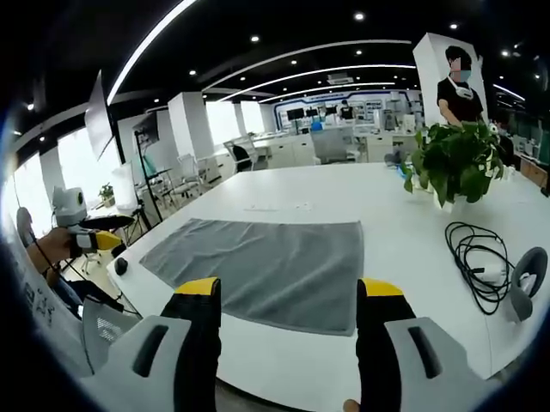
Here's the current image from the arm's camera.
the point at 297,180 camera range: 3.2 ft
farthest of the point at 375,66 and the point at 403,102: The point at 403,102
farther of the point at 287,147 and the point at 330,84: The point at 330,84
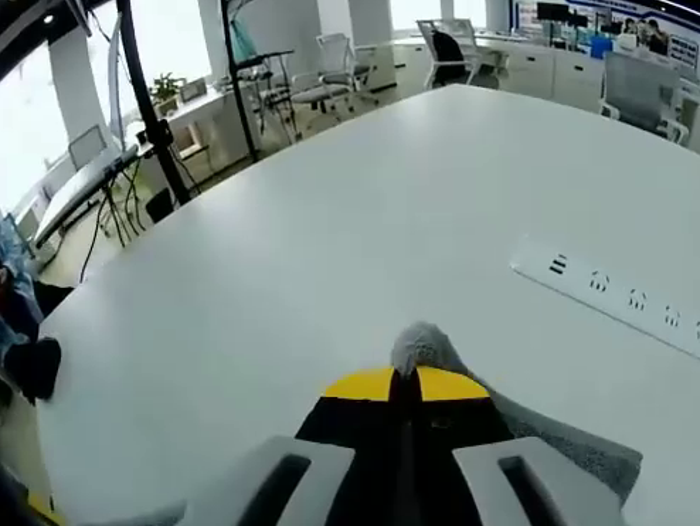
the point at 608,78 camera range: 3.4 ft
farthest of the point at 611,365 and the point at 353,40: The point at 353,40
farther of the point at 503,224 and the point at 237,428: The point at 503,224
